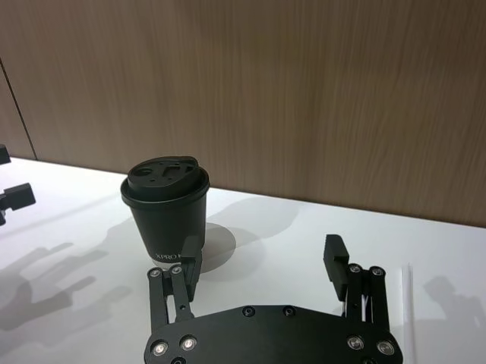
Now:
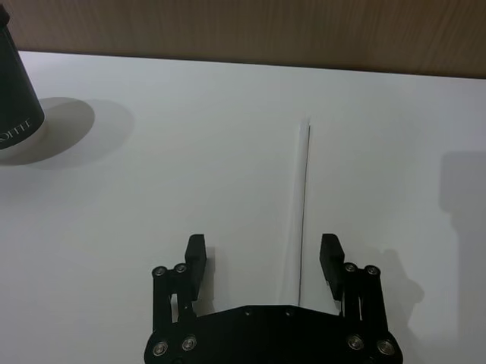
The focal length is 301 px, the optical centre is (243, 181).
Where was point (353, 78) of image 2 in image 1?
[445, 228]
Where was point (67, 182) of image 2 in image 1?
[222, 293]
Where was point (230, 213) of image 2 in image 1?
hidden
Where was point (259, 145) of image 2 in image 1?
hidden
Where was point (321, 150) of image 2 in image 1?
[423, 293]
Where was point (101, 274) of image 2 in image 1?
out of view
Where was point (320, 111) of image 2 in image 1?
[418, 256]
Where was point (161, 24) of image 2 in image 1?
[284, 175]
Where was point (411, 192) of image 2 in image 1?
out of view
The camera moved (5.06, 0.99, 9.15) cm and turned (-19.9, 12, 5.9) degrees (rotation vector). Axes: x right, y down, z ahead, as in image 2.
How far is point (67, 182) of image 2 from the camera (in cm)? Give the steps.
Match in image 1: (222, 293)
Lens distortion: small
Without the rotation = (222, 293) rotated by (19.9, -12, -5.9) degrees = (166, 190)
Parallax in x = 166 − 67 = 99 px
Pixels from centre = 166 − 243 = -77 px
Depth = (focal length × move right − pixels from centre × move ahead) / parallax = (301 × 5.06 − (-77) × 9.15) / 99 = (1523.06 − (-704.55)) / 99 = 2227.61 / 99 = 22.5 cm
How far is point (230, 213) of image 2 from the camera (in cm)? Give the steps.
Match in image 1: hidden, so can't triangulate
Depth ≈ 20.4 cm
